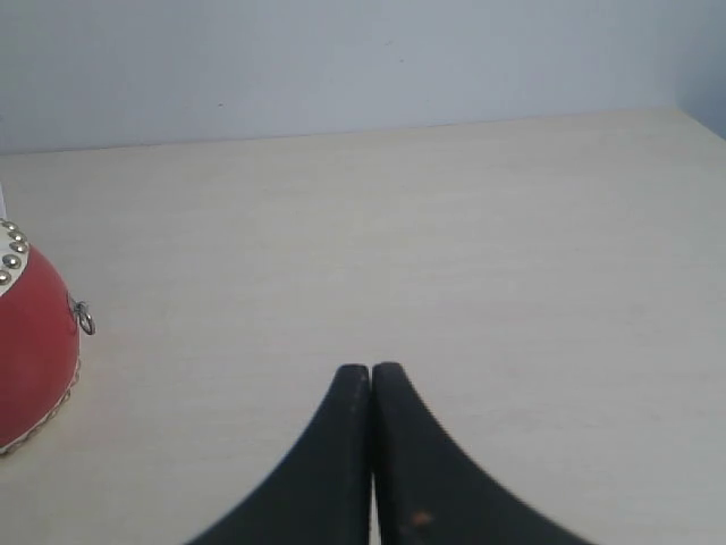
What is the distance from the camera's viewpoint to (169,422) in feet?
1.080

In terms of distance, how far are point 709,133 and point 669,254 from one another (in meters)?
0.256

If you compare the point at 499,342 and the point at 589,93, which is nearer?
the point at 499,342

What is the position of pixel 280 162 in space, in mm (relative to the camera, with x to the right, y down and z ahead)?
(-86, -94, 597)

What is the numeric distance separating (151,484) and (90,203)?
331mm

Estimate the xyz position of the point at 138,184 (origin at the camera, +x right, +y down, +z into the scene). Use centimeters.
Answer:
(-22.5, -6.7, 56.9)

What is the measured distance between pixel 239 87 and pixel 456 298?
36.3cm

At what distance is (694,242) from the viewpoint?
0.452 m

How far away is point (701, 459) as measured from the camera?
29.7 centimetres

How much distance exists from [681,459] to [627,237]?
21.0cm

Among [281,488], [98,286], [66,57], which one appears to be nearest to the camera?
[281,488]

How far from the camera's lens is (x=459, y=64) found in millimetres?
616

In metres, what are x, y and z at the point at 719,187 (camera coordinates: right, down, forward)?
(0.329, -0.058, 0.518)

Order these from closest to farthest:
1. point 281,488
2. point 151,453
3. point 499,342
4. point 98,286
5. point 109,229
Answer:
point 281,488, point 151,453, point 499,342, point 98,286, point 109,229

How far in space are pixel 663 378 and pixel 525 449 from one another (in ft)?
0.343

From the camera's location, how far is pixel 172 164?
0.604 m

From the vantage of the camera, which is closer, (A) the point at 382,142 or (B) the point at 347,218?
(B) the point at 347,218

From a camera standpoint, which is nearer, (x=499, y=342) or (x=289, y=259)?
(x=499, y=342)

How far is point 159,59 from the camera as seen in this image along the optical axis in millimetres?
598

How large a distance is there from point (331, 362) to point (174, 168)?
13.13 inches

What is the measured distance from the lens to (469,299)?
1.334 ft

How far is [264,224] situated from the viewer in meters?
0.500

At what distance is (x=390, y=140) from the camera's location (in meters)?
0.633
